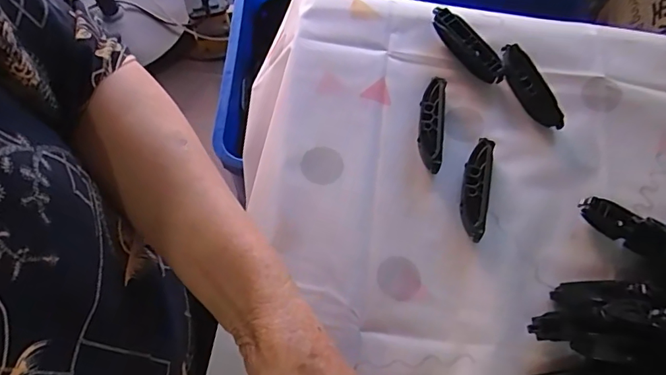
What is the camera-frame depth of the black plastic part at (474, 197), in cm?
35.9
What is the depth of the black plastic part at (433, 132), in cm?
37.5
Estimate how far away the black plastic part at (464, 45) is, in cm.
40.4
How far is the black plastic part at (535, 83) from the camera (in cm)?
39.5
